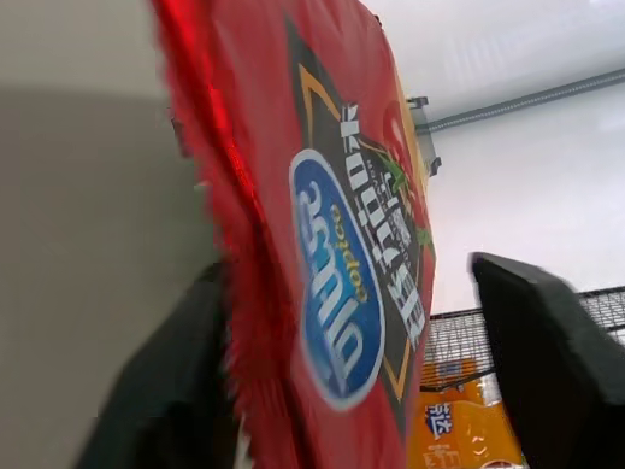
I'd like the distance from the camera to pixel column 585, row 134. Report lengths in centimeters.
83 centimeters

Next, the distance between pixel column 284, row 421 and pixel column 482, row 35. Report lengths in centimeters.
88 centimeters

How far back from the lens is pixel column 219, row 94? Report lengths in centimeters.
7 centimeters

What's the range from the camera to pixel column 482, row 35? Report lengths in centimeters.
81 centimeters

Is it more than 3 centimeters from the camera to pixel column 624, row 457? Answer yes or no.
Yes

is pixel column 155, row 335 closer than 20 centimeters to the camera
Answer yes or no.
Yes

